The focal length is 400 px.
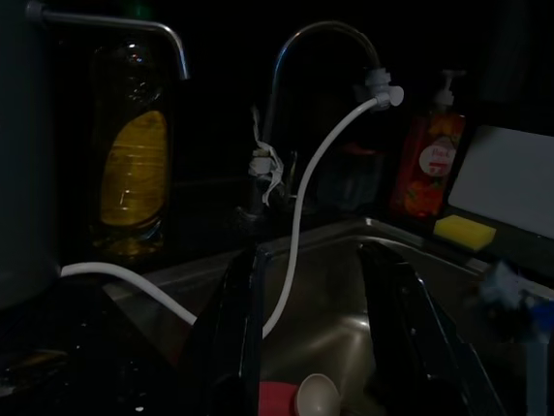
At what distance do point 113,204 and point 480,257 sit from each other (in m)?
0.561

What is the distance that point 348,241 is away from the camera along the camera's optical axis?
0.675 m

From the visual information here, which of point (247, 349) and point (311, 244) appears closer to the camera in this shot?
point (247, 349)

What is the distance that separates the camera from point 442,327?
0.073 metres

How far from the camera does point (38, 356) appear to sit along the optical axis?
279mm

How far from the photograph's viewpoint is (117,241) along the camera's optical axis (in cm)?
44.2

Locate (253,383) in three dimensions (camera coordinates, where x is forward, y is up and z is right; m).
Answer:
(0.069, -0.031, -0.004)

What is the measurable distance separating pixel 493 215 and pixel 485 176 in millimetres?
84

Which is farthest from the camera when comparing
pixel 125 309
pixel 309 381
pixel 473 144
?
pixel 473 144

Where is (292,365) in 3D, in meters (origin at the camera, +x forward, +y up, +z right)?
(0.598, -0.238, 0.024)

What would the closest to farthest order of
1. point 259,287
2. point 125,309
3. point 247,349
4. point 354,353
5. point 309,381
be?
point 247,349 < point 259,287 < point 125,309 < point 309,381 < point 354,353

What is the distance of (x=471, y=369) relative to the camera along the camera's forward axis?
6.6 cm

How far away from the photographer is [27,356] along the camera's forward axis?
0.277 metres

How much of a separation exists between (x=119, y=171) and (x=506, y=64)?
2.470 ft

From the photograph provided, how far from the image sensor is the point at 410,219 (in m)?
0.732

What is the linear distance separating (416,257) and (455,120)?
260 millimetres

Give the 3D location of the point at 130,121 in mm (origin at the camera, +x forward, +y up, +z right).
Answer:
(411, 92, -156)

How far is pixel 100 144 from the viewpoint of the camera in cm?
40.1

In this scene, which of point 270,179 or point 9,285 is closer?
point 9,285

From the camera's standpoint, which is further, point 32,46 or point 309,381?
point 309,381

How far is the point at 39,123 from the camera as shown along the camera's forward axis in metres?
0.296

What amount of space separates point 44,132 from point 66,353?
170mm

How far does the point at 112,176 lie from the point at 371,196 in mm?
518
